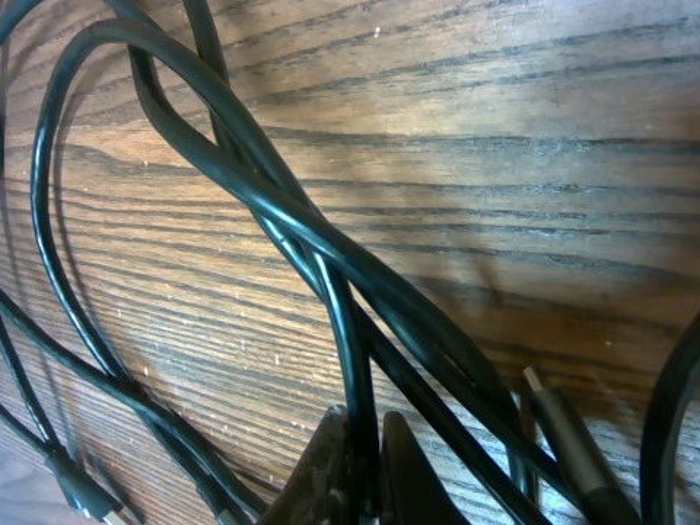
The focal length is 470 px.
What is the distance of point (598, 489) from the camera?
71 millimetres

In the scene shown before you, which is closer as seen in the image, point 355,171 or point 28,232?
point 355,171

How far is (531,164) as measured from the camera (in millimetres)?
87

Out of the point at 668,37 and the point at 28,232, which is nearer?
the point at 668,37

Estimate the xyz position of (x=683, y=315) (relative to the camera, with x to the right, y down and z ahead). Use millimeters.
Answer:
(58, 9, 79)

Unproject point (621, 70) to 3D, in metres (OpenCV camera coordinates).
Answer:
(0.045, -0.032, 0.075)

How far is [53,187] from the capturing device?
0.176 m

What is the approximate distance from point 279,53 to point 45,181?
0.114 meters

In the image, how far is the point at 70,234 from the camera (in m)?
0.177

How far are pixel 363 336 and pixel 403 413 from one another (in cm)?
4.2

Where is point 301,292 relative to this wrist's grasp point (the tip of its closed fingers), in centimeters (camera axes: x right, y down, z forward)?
(-1.8, -2.7, 3.0)

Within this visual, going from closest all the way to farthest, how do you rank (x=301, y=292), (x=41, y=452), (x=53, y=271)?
(x=301, y=292)
(x=53, y=271)
(x=41, y=452)

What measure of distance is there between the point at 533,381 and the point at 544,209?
0.035 metres

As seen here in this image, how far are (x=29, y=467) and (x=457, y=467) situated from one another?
0.245m

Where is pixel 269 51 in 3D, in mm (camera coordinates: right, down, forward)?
(-19, -49, 112)

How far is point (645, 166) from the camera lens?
0.252 ft

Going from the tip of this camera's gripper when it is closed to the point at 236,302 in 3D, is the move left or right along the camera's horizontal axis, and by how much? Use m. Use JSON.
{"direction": "left", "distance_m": 0.038}

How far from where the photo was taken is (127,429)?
0.190m

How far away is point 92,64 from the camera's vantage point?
148mm

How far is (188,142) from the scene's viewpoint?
0.085 meters

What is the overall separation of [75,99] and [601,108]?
0.509 feet

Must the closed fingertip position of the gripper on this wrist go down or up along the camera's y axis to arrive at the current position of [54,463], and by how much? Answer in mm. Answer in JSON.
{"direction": "down", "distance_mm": 54}

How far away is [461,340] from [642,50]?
0.056 m

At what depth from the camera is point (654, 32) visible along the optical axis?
72mm

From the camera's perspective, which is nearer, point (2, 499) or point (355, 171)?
point (355, 171)

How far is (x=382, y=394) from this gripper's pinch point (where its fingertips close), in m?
0.022

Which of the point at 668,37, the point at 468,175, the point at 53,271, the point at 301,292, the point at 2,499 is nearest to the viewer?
the point at 668,37
